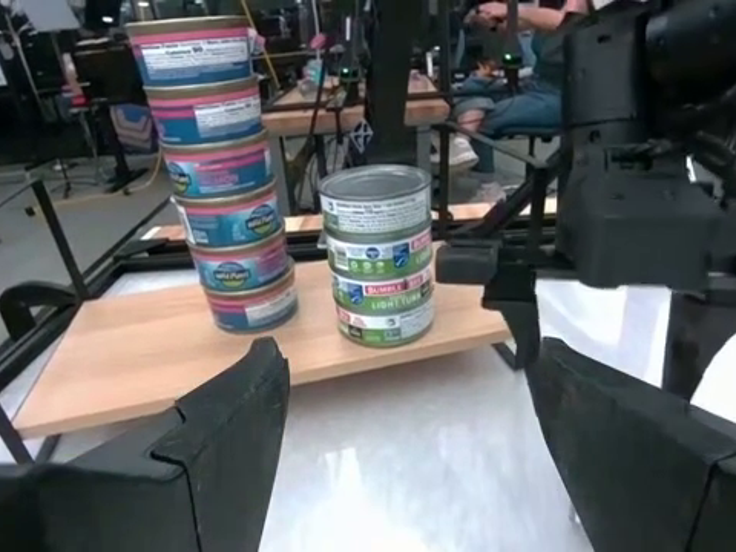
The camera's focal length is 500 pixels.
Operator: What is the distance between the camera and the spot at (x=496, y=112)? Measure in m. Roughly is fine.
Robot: 2.2
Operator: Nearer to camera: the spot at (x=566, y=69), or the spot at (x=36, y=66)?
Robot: spot at (x=566, y=69)
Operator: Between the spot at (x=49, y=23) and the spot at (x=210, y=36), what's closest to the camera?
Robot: spot at (x=210, y=36)
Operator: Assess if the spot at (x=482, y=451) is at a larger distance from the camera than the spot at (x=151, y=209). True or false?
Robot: False.
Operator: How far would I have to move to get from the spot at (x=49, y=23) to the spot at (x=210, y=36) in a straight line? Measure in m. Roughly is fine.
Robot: 4.0
